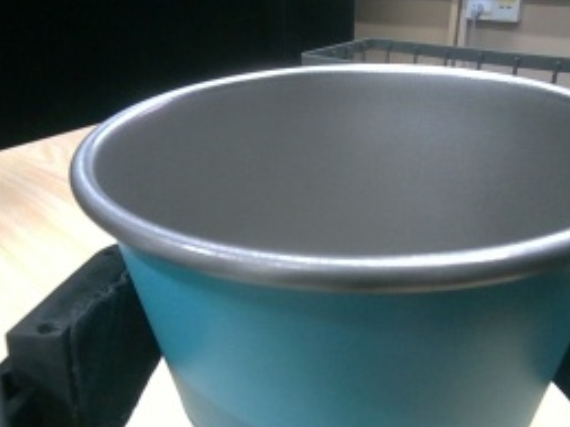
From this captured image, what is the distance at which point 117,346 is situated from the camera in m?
0.077

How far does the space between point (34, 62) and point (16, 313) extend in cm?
73.5

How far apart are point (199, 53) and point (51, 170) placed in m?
0.739

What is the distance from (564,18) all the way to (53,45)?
1360 mm

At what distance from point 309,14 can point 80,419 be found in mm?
1387

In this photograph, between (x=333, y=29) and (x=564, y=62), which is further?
(x=333, y=29)

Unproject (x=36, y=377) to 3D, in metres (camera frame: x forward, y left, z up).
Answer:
(0.066, 0.034, -0.023)

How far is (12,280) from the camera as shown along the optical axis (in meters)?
0.304

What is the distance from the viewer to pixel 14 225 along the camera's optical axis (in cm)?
36.7

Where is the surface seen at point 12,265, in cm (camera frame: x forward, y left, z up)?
(31.9, 18.0, -3.4)

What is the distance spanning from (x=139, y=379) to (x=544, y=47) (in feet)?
5.539

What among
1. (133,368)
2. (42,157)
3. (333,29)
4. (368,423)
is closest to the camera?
(368,423)

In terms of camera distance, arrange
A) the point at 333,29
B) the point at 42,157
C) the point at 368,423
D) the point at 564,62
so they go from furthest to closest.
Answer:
the point at 333,29 → the point at 42,157 → the point at 564,62 → the point at 368,423

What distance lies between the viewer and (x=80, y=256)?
32.5 cm

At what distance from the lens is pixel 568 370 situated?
82 mm

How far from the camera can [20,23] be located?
0.837m

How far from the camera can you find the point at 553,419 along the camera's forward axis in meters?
0.193

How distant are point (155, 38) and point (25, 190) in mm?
703

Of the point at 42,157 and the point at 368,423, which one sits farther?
the point at 42,157

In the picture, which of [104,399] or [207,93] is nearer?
[104,399]

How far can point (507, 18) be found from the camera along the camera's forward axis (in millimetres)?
1487

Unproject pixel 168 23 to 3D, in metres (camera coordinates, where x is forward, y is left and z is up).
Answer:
(1.045, 0.249, 0.408)

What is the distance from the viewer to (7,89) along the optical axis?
0.845 metres
